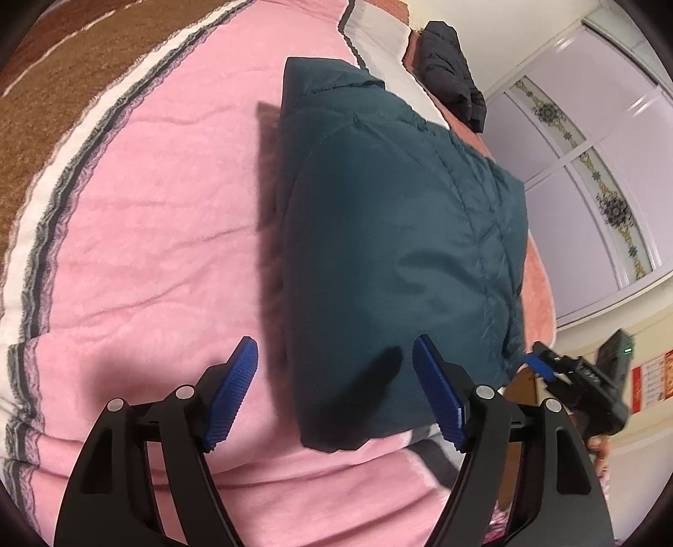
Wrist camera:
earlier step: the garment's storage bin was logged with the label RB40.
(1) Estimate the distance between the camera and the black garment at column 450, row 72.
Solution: 73.7 centimetres
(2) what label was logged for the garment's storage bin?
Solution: the bin's label was RB40.
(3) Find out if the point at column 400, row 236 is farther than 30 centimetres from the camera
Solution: no
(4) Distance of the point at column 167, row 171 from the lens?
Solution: 17.5 centimetres
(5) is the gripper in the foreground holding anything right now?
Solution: no, its jaws are open and there's nothing gripped between them.
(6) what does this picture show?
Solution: a dark teal padded garment lies folded on a pink bed cover with striped edges, with gripper jaws in the foreground.
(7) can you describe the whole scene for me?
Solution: a wide-angle view looks down on a pink cover with brown, white and grey bands, where a dark teal padded garment is laid out. a dark puffy item sits farther back, near white cabinet doors with floral panels. black gripper jaws with blue pads are in the foreground, and another similar gripper is held by a hand on the right.
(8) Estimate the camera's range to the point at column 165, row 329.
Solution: 14.6 centimetres
